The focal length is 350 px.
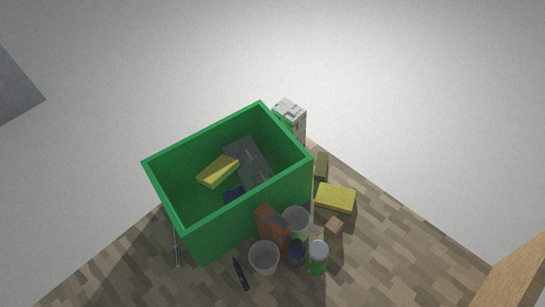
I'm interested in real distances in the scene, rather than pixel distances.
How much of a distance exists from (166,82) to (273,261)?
1.758m

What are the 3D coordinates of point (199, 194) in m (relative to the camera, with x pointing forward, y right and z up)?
(1.111, -0.230, -0.130)

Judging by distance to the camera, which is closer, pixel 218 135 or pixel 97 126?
pixel 218 135

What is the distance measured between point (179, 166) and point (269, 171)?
0.262 metres

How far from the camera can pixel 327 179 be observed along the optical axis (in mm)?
1119

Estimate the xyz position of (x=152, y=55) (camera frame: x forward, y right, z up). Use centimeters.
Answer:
(254.9, -86.9, 71.0)

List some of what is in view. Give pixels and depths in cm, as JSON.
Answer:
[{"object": "can", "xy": [317, 257], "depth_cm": 84.2}, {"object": "sponge", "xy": [335, 198], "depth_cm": 104.8}, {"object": "mug", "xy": [298, 222], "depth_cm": 103.6}, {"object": "block", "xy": [333, 226], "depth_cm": 98.2}]

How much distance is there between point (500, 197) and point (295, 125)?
4.263 feet

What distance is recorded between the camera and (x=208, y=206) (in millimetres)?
1084

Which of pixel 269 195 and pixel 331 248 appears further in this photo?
pixel 331 248

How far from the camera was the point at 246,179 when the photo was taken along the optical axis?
98.0 centimetres

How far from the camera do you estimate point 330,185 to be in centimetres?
107.5

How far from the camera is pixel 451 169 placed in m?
1.858

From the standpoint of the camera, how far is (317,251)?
0.850 metres

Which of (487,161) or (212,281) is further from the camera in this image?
(487,161)

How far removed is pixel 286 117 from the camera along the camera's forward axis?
1.065m

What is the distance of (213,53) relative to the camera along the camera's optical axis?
2.525m

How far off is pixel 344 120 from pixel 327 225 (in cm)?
120.5
